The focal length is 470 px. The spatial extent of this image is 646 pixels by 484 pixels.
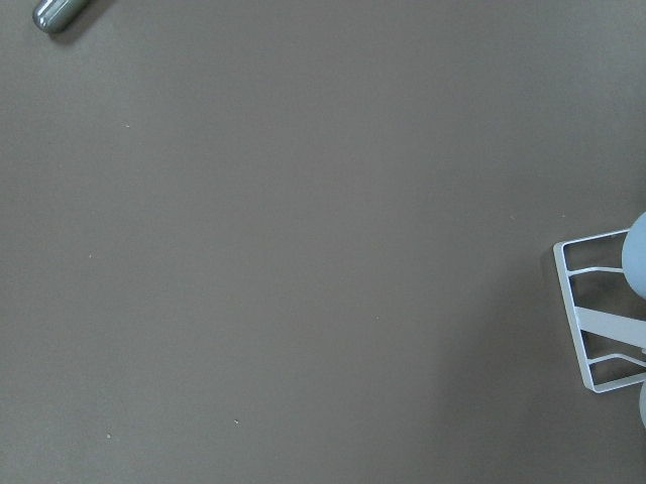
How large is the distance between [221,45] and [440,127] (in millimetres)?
204

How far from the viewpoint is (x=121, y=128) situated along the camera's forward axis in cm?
40.6

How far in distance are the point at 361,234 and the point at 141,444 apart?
0.26 m

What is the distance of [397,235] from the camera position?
0.41 metres

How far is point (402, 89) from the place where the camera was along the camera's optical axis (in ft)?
1.35

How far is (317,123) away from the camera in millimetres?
410

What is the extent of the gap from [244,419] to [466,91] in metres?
0.35

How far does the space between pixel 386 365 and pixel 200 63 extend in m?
0.31

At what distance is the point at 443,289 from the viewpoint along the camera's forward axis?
40.9 cm

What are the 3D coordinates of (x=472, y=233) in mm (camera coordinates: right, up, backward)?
(131, 10, -411)

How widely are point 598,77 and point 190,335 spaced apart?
425 mm

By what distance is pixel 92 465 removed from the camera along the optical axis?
0.40 meters

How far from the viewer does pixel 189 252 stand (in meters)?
0.41

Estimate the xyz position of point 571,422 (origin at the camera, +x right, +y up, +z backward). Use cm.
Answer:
(21.7, -15.6, -40.9)

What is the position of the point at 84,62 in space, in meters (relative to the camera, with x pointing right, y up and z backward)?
(-0.208, 0.159, -0.406)

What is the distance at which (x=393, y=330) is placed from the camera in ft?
1.34

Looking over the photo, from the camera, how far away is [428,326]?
40.8 cm

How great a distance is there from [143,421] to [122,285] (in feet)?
0.39
